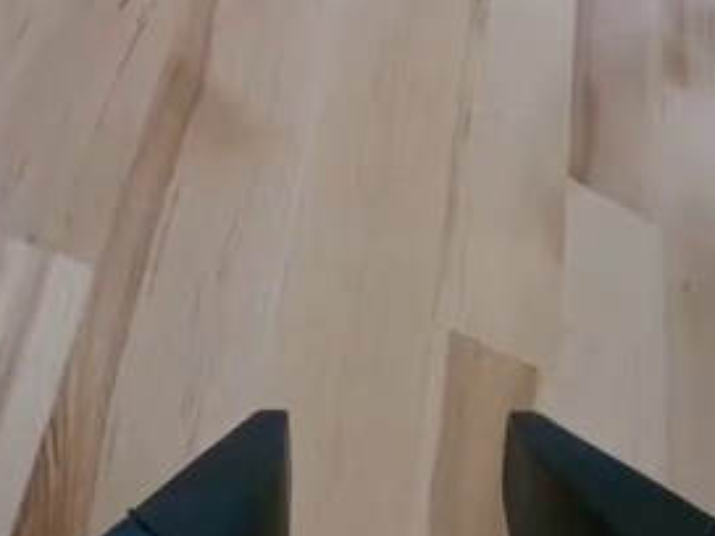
Under 490 mm from the camera, the spot at pixel column 219, row 179? (Y/N)
Y
Which is closer to where the photo was taken from, the spot at pixel column 440, row 366 or the spot at pixel column 274, row 455? Tell me briefly.
The spot at pixel column 274, row 455.
From where this photo was taken, how far away is the spot at pixel column 592, row 82? In mm, please. Tell me briefly.
311 mm, roughly.
